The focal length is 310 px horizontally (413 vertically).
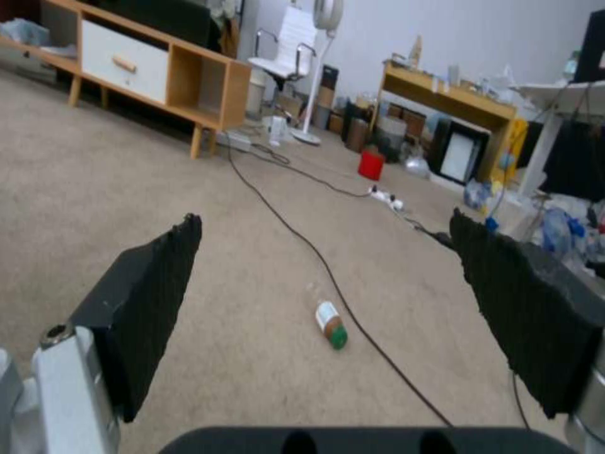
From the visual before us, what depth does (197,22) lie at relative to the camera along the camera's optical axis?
5.242 ft

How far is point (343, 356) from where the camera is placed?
2.227 ft

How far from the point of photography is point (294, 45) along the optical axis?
3.16m

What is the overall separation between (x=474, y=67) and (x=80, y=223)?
14.184 ft

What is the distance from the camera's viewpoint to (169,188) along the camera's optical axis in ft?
3.65

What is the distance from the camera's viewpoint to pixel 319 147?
2750mm

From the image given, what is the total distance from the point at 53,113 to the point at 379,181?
1.97 m

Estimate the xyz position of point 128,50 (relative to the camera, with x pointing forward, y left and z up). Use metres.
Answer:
(1.397, 0.806, 0.605)

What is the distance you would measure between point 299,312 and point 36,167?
2.953ft

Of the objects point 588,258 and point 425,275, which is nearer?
point 425,275

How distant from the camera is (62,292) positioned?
0.59 m

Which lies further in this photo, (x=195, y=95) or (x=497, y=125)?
(x=497, y=125)

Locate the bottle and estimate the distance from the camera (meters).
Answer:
(330, 323), 0.681 meters

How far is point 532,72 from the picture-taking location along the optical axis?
3.72 metres

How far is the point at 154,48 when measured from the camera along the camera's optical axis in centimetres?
137.4

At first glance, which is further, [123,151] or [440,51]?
[440,51]

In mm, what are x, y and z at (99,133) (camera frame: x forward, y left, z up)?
(1360, 914, 309)

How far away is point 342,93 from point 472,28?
5.484ft
